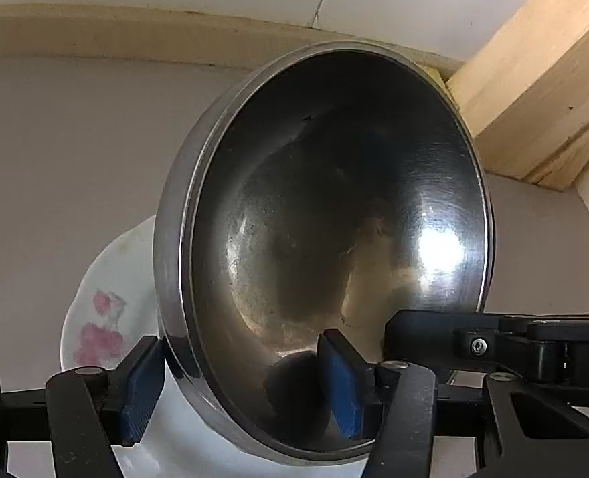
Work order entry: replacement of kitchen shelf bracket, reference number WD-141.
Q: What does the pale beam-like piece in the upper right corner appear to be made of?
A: Wood
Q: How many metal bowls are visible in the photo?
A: One bowl
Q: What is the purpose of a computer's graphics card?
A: A graphics card processes and renders images so that they can be shown on a display.
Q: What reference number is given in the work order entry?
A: WD-141
Q: Along the viewing direction, how far away is the surface at (546, 189)?
A: Roughly 45.4 centimetres from the viewpoint.
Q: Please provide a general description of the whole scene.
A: A shiny metal bowl is tilted between the dark jaws of a gripper, with its interior facing the camera. Beneath it is a white dish with a pink floral pattern, resting on a plain greyish surface. Pale wooden pieces can be seen in the upper right corner.
Q: Depth of the spot at (562, 67) from the viewer?
A: I'd say 32.6 centimetres.
